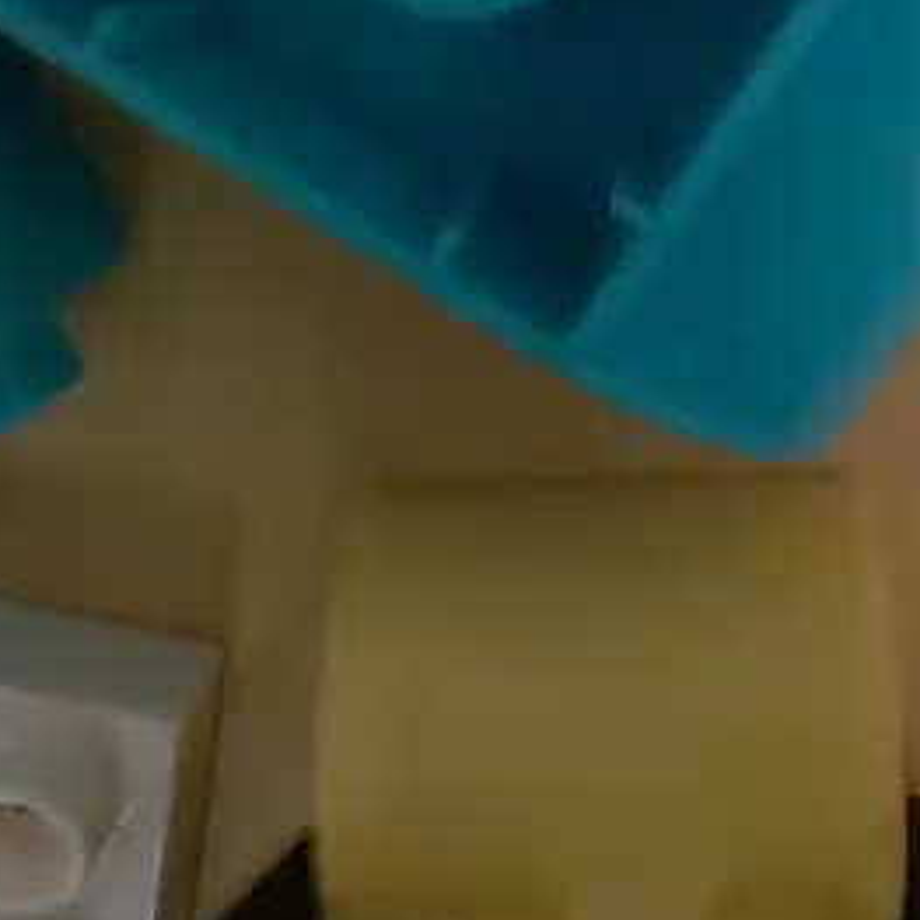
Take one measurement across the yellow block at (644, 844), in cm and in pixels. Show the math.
Real size ≈ 3.1 cm
Edge pixels: (313, 844), (904, 844)
Size in pixels = 904 − 313 = 591 px
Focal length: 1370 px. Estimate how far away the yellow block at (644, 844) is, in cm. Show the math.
Distance = focal length × real size / size in pixels = 1370 × 3.1 / 591 = 7.2 cm
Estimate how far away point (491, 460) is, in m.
0.086
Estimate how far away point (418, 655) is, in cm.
7.2
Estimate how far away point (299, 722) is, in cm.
9.3
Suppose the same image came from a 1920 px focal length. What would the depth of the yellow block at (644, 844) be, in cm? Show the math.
Distance = focal length × real size / size in pixels = 1920 × 3.1 / 591 = 10.1 cm
